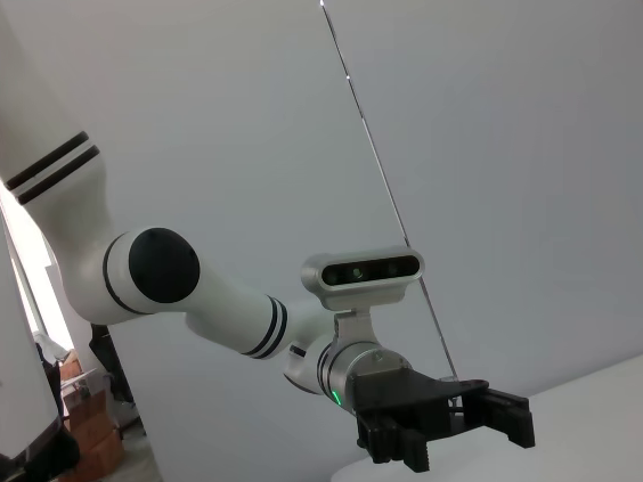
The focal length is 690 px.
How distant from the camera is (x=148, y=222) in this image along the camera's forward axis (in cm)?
90.5

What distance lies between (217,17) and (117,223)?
0.970ft

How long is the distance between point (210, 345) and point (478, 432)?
35.6cm

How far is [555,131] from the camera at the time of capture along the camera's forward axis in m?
0.912

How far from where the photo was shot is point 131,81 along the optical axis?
0.902 metres

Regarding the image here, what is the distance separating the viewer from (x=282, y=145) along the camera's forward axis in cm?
90.7

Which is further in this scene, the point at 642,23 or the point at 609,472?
the point at 642,23

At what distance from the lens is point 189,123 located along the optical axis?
0.904 metres

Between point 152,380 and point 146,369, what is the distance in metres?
0.015

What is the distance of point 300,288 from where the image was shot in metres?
0.909

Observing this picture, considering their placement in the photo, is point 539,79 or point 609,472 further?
point 539,79

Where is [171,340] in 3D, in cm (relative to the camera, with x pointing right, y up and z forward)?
(-19.5, -12.9, 90.4)

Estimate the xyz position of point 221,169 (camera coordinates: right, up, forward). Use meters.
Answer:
(-0.130, 0.094, 0.905)

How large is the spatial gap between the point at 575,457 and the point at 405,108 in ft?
1.560

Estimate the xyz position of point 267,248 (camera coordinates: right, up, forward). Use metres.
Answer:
(-0.071, -0.011, 0.907)

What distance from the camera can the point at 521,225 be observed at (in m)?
0.914

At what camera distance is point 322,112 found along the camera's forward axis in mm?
908

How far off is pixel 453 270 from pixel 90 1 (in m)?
0.582

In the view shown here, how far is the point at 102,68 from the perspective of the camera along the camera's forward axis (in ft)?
2.959

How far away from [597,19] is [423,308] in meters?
0.443

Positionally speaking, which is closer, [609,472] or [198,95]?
[609,472]
